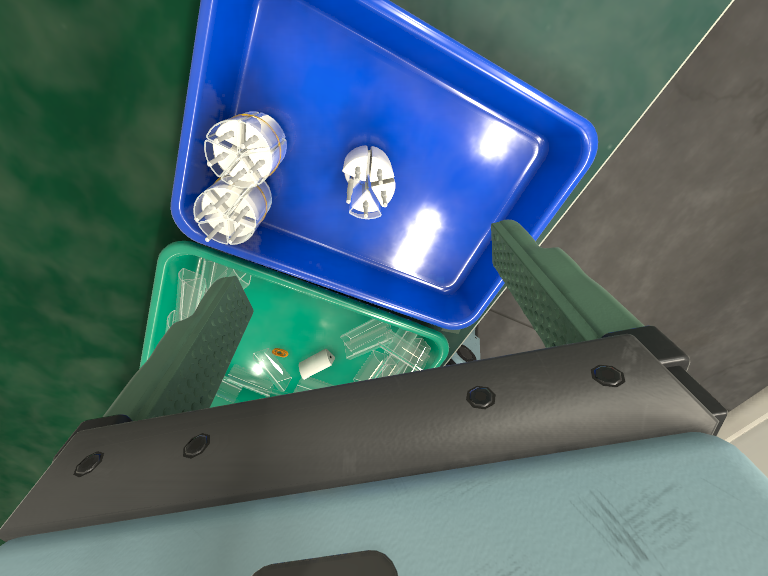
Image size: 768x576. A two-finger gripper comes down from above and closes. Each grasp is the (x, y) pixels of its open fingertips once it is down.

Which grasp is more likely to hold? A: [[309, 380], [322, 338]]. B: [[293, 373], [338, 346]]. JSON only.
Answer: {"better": "B", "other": "slips"}

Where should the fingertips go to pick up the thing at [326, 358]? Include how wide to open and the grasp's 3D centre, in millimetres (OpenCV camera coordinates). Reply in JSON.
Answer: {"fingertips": [[297, 377], [337, 344]], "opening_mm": 74, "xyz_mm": [-81, 88, 419]}

